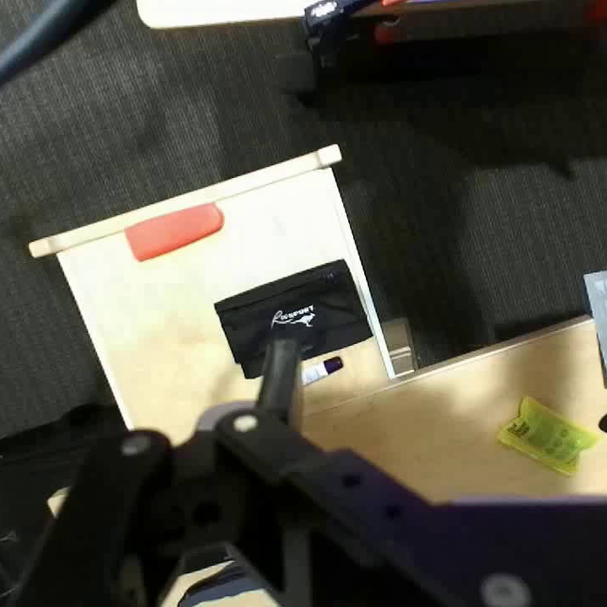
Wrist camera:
How wide is the yellow paper, for grasping purposes (millimetres)? No need to be exact. Number only.
57
What's the distance from my viewpoint to the yellow paper (millimetres)? No need to be exact. Number only.
699
